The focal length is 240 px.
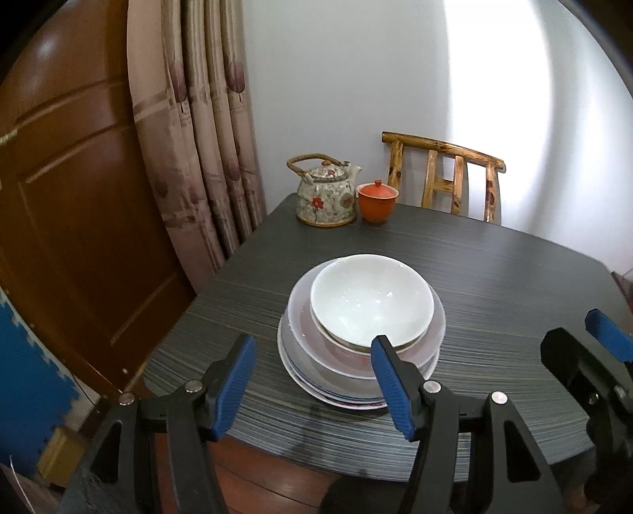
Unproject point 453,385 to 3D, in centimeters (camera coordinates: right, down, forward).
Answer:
(16.5, 13.1, 22.7)

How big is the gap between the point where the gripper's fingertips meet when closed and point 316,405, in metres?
0.142

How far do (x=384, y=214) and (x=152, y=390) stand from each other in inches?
20.00

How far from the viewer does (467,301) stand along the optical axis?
32.2 cm

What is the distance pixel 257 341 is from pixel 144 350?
0.789m

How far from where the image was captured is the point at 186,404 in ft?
0.209

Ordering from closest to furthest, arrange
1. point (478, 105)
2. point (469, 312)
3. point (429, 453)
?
point (429, 453)
point (469, 312)
point (478, 105)

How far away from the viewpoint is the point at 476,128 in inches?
20.42

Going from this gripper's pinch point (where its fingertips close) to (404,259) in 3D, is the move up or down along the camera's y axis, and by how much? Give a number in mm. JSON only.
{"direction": "up", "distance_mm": 59}

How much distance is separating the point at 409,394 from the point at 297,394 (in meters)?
0.193

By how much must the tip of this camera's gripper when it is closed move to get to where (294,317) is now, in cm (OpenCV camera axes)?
(-1.5, 0.4, 8.4)

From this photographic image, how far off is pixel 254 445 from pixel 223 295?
0.226m

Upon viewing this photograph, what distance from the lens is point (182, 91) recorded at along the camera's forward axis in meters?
0.473

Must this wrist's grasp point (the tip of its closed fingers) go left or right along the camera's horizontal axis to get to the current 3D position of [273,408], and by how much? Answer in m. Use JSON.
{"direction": "left", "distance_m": 0.040}

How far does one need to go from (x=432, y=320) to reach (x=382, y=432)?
0.124 m

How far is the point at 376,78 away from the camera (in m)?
0.542

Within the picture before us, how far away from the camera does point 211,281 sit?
1.244 feet

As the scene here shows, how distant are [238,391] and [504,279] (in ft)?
1.563

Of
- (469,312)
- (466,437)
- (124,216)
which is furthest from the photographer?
(124,216)

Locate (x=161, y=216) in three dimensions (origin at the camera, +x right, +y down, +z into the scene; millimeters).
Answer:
(-541, -206, 734)

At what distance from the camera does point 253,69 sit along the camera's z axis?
626 millimetres

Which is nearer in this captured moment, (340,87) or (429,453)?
(429,453)

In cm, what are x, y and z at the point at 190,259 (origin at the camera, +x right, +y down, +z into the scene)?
(-45.1, -5.2, 82.2)

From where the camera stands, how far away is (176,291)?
886mm

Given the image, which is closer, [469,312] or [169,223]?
[469,312]

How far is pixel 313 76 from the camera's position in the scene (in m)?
0.597
